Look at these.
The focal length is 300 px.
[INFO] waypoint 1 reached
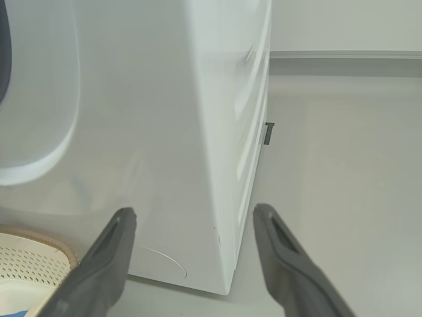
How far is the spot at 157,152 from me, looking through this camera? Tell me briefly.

The depth is 226 mm.

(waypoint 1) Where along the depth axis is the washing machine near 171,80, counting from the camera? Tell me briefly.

Maybe 179 mm.

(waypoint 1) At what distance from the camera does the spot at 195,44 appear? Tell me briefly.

Approximately 164 mm.

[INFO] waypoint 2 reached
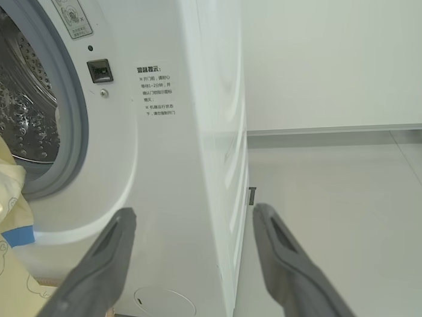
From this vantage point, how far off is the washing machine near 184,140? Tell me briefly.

The camera is 299 mm from the washing machine near 184,140.

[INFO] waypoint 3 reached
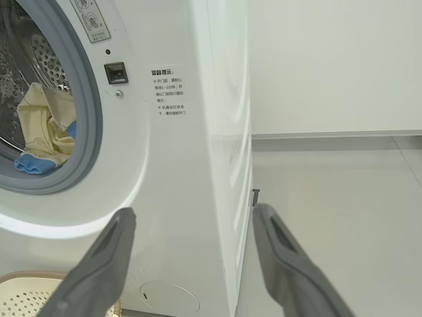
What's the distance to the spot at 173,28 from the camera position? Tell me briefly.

265 mm.

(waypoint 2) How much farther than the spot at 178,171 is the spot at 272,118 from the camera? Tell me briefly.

Roughly 586 mm farther from the camera.

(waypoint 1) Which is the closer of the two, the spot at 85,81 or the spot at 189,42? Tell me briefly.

I'd say the spot at 189,42.

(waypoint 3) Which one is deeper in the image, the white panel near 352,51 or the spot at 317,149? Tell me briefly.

The spot at 317,149 is further.

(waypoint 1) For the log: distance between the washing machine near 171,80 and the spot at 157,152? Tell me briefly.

My estimate is 65 mm.

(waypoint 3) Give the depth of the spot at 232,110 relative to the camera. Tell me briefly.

440 mm from the camera.

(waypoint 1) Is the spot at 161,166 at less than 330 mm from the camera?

Yep

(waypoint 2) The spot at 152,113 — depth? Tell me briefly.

It's roughly 288 mm from the lens.

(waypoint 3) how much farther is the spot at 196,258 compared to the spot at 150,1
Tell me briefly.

162 mm more distance.

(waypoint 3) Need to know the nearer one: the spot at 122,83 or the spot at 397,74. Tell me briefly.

The spot at 122,83 is nearer.

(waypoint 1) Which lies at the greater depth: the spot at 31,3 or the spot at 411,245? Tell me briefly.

That would be the spot at 411,245.

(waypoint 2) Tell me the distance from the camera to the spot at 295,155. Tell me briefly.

The camera is 973 mm from the spot at 295,155.

